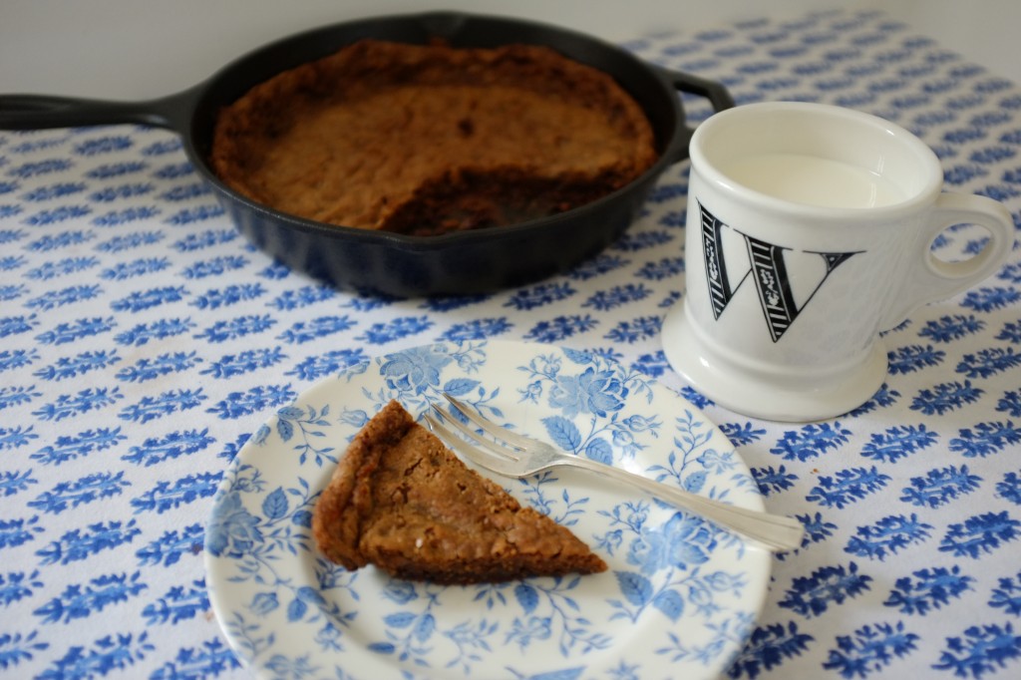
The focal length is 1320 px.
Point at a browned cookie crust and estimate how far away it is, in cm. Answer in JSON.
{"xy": [431, 136], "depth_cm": 63.1}
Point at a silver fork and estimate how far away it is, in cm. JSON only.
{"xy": [549, 458], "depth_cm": 46.2}
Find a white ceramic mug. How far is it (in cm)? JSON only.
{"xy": [813, 255], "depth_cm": 44.8}
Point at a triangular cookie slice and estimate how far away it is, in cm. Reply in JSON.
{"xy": [433, 513], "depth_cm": 44.1}
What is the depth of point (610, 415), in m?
0.477
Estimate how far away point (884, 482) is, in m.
0.472
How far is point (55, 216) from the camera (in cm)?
60.7
